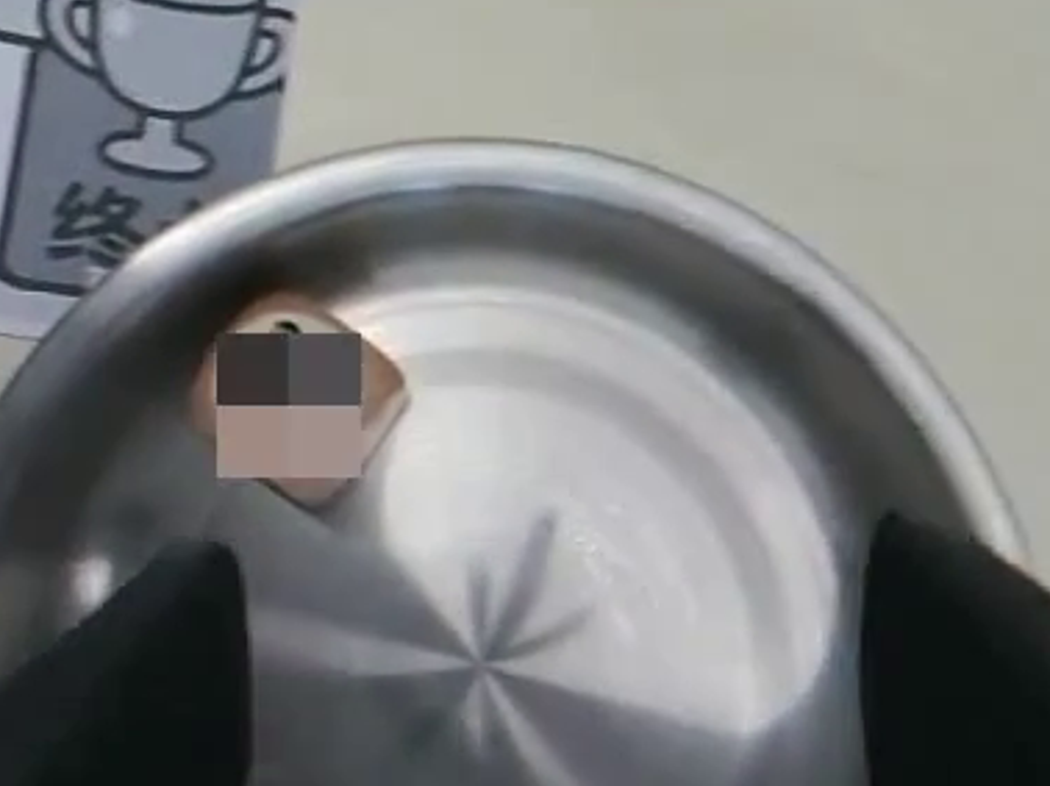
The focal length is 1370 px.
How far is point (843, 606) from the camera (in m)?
0.260
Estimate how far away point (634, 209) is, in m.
0.227
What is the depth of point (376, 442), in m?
0.250
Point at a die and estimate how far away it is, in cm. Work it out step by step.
Position in the image: (295, 398)
Edge pixels: (212, 350), (370, 458)
Size in pixels = √((370 − 212)² + (458 − 350)²) = 191 px
True size ≈ 3.2 cm
Depth = focal length × true size ÷ size in pixels = 1370 × 3.2 ÷ 191 = 23.0 cm
